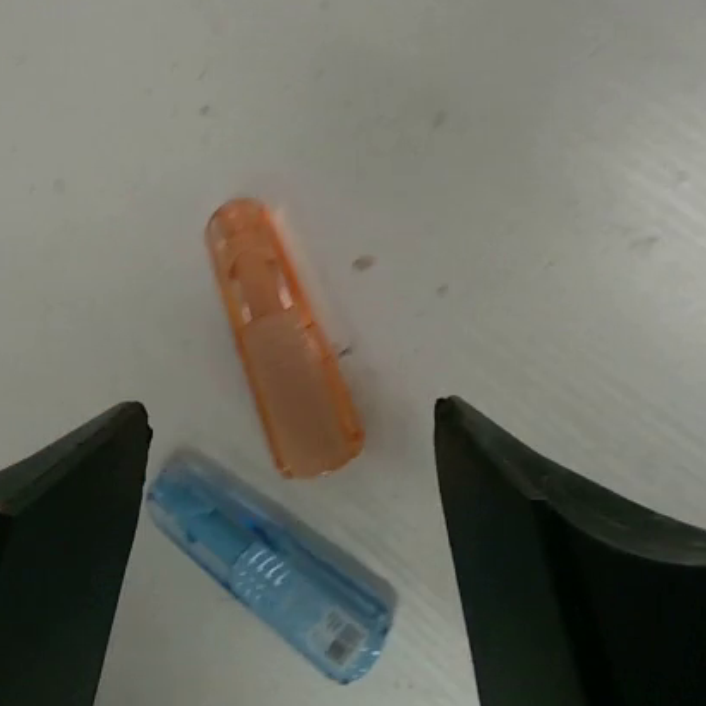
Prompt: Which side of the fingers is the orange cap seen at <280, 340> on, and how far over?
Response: left 0.4 cm

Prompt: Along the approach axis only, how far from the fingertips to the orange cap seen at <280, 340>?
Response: 4.2 cm

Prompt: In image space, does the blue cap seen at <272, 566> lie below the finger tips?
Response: yes

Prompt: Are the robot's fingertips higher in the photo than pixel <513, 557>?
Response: yes

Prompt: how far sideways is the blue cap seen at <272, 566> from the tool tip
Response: left 0.7 cm

